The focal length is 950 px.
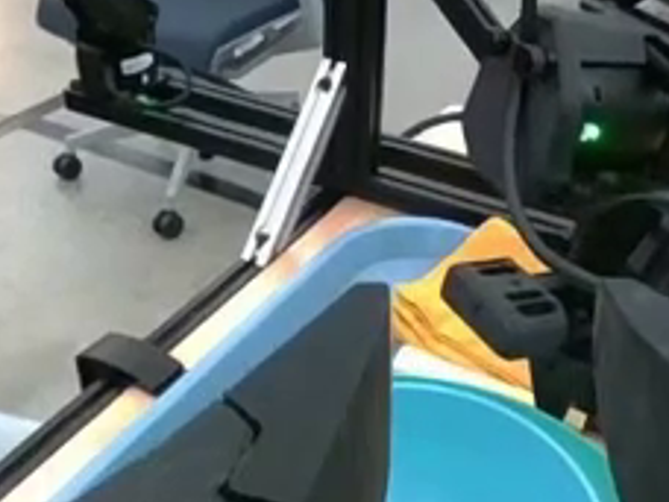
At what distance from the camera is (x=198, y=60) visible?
1918 mm

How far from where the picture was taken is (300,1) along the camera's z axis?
2140mm

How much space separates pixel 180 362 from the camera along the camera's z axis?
562 mm

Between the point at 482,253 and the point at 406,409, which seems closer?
the point at 406,409

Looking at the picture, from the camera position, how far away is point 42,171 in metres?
2.37

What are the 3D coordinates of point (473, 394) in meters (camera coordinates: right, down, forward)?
(0.061, 0.061, 0.414)

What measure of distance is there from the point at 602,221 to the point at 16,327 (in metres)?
1.64

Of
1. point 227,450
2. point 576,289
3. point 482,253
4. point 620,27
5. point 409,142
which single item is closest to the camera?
point 227,450

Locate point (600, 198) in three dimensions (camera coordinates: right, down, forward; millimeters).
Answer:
(113, -23, 397)

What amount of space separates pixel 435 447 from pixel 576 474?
69 millimetres

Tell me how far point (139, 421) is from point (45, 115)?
7.499 ft

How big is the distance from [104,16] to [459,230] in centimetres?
34.7

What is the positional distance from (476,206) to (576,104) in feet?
1.03

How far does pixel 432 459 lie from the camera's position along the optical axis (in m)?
0.43

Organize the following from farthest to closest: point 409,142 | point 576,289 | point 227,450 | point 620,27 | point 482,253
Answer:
point 409,142, point 482,253, point 576,289, point 620,27, point 227,450

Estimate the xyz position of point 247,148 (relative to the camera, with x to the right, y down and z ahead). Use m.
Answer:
(-0.068, -0.083, 0.758)

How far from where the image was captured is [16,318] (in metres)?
1.90

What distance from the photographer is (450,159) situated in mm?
725

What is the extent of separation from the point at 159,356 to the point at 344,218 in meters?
0.19

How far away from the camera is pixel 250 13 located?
6.672 feet

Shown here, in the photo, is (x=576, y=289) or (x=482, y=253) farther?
(x=482, y=253)

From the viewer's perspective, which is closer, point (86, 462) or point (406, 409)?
point (406, 409)

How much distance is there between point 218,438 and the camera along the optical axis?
0.07 meters
